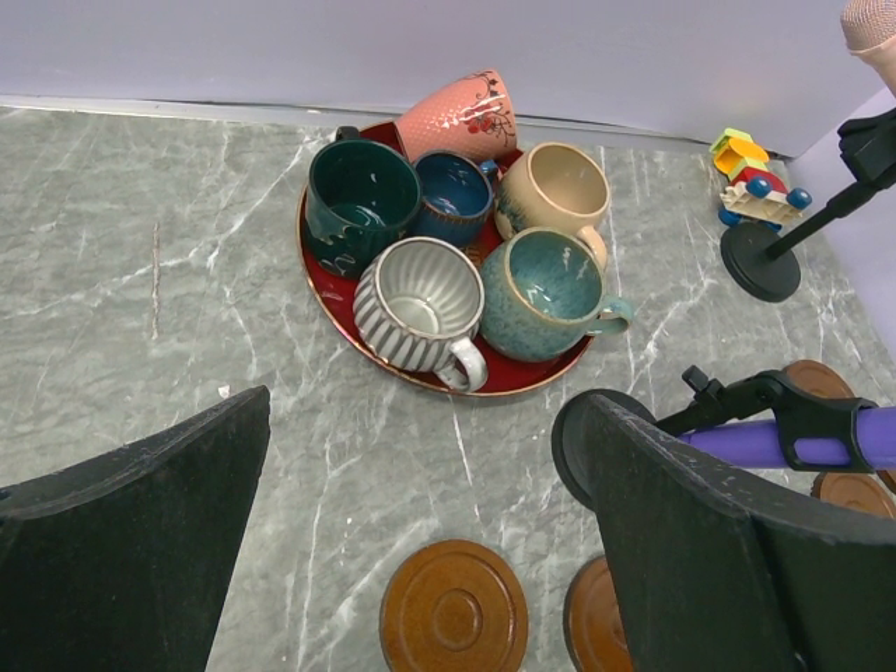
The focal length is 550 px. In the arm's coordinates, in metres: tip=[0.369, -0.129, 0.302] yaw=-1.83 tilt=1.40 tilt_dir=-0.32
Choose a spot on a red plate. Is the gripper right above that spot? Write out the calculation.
Red plate: at (511, 377)
Spot straight below the gripper: (310, 548)
Gap right in the picture ≈ 0.153 m
Gap up in the picture ≈ 0.149 m
Picture right, in the arm's axes = (cos(yaw), sin(yaw)) = (cos(-1.83), sin(-1.83)) = (-0.256, -0.967)
Picture up, in the arm's axes = (-sin(yaw), cos(yaw)) = (0.967, -0.256)
Move = gap right × picture right + gap up × picture up = 0.153 × (-0.256, -0.967) + 0.149 × (0.967, -0.256) = (0.105, -0.186) m
Target = tip + move = (0.369, -0.129) + (0.105, -0.186) = (0.474, -0.315) m
Distance to move = √(0.105² + (-0.186)²) = 0.214 m
Lined up (within 0.02 m)? 0.214 ≥ 0.02, so no
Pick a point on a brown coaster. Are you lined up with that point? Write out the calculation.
Brown coaster: at (452, 615)
Spot straight below the gripper: (310, 548)
Gap right in the picture ≈ 0.105 m
Gap up in the picture ≈ -0.040 m
Picture right, in the arm's axes = (cos(yaw), sin(yaw)) = (cos(-1.83), sin(-1.83)) = (-0.256, -0.967)
Picture up, in the arm's axes = (-sin(yaw), cos(yaw)) = (0.967, -0.256)
Move = gap right × picture right + gap up × picture up = 0.105 × (-0.256, -0.967) + (-0.040) × (0.967, -0.256) = (-0.066, -0.091) m
Target = tip + move = (0.369, -0.129) + (-0.066, -0.091) = (0.303, -0.220) m
Distance to move = √((-0.066)² + (-0.091)²) = 0.112 m
Lined up (within 0.02 m)? 0.112 ≥ 0.02, so no
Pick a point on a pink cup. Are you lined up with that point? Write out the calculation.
Pink cup: at (468, 119)
Spot straight below the gripper: (310, 548)
Gap right in the picture ≈ 0.082 m
Gap up in the picture ≈ 0.360 m
Picture right, in the arm's axes = (cos(yaw), sin(yaw)) = (cos(-1.83), sin(-1.83)) = (-0.256, -0.967)
Picture up, in the arm's axes = (-sin(yaw), cos(yaw)) = (0.967, -0.256)
Move = gap right × picture right + gap up × picture up = 0.082 × (-0.256, -0.967) + 0.360 × (0.967, -0.256) = (0.327, -0.171) m
Target = tip + move = (0.369, -0.129) + (0.327, -0.171) = (0.696, -0.300) m
Distance to move = √(0.327² + (-0.171)²) = 0.369 m
Lined up (within 0.02 m)? 0.369 ≥ 0.02, so no
